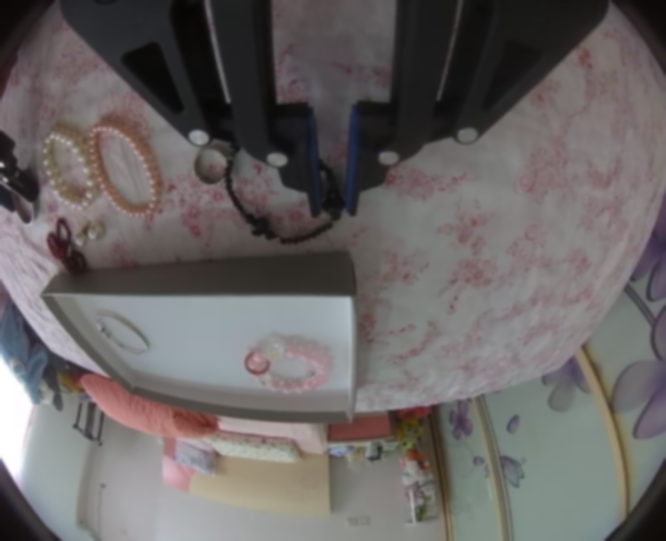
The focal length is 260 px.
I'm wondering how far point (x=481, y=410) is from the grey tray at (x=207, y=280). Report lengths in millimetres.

1536 mm.

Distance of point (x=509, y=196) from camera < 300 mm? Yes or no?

Yes.

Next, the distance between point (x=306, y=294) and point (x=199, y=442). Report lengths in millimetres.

2107 mm.

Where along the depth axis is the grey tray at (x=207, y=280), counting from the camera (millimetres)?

131 mm.

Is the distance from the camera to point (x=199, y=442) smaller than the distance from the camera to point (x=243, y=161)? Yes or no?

No.

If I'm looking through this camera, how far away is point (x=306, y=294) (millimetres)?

120 mm.

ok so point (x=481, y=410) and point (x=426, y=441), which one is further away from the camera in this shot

Point (x=426, y=441).

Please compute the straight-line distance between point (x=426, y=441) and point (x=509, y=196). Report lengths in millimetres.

2070 mm.

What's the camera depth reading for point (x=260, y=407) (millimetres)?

261 mm.

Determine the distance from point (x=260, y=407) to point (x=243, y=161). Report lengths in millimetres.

265 mm.

